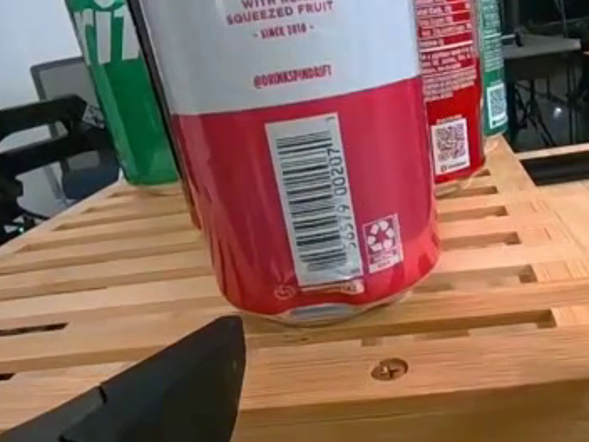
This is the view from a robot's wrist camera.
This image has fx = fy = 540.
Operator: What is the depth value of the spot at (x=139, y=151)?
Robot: about 332 mm
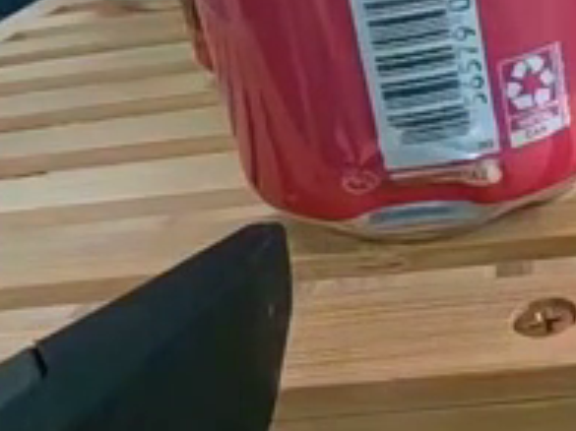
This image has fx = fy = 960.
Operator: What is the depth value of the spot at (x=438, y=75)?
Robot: about 126 mm
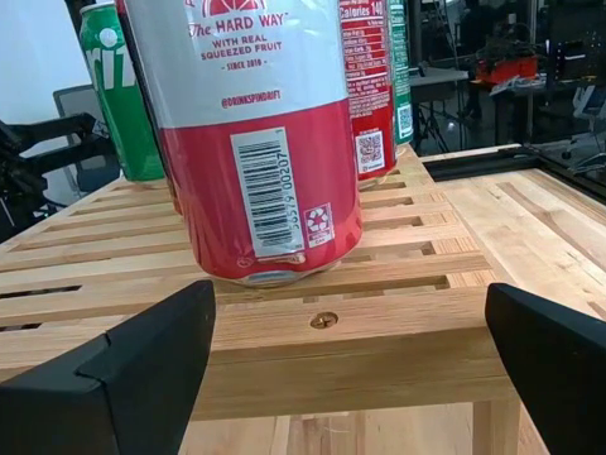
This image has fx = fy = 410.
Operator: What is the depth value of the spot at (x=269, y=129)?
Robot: about 121 mm
